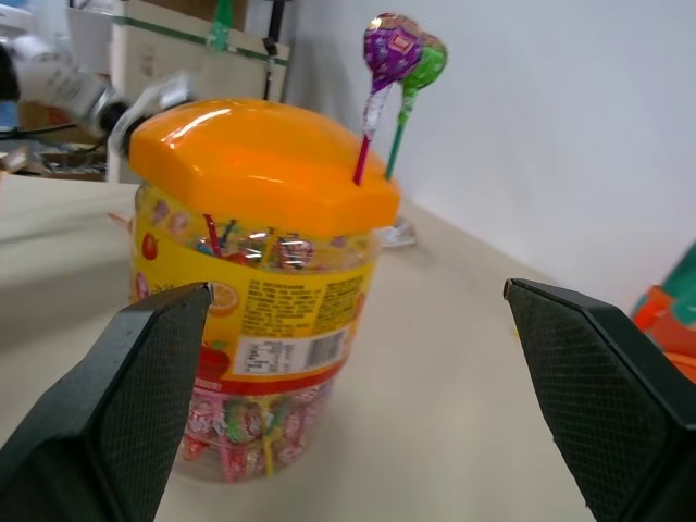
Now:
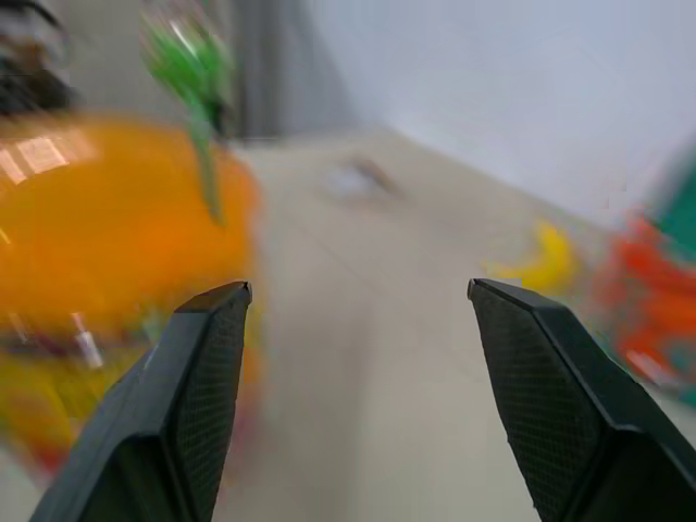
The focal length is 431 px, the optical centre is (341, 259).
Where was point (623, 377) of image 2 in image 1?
on the gripper
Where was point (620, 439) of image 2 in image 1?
on the gripper
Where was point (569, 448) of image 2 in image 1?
on the gripper
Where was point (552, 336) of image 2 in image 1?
on the gripper
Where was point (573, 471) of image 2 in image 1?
on the gripper
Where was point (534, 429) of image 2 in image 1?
on the gripper
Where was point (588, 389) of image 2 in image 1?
on the gripper
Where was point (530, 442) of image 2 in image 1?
on the gripper
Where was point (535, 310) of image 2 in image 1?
on the gripper
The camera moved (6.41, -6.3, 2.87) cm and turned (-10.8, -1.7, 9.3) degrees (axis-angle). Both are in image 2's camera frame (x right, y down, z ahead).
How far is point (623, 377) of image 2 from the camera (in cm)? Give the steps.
Same point in image 1: it moves with the camera, so can't triangulate
Depth by eye ~ 6.2 cm
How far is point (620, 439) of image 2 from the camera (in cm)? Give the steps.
Same point in image 1: it moves with the camera, so can't triangulate
Depth by eye ~ 5.6 cm
